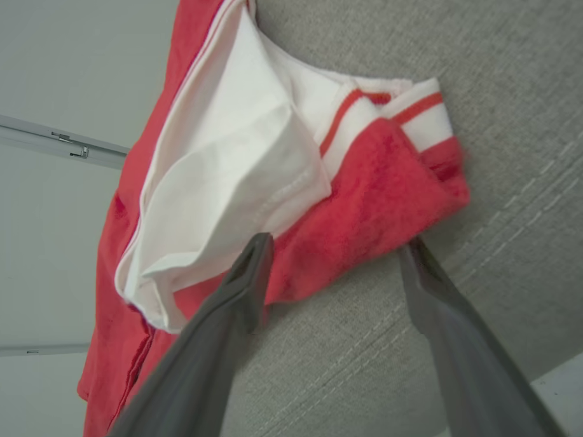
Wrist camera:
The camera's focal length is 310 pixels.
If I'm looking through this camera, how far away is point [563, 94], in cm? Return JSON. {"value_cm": 6.9}
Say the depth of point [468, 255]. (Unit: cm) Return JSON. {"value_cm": 9.1}
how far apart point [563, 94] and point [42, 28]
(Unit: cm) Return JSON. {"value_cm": 80.9}
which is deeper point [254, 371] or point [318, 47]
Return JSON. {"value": "point [254, 371]"}
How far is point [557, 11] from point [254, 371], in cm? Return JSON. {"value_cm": 18.6}
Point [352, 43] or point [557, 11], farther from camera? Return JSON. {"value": "point [352, 43]"}
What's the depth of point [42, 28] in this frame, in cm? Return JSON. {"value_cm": 59.6}
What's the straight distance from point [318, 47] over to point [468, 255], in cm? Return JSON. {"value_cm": 9.5}
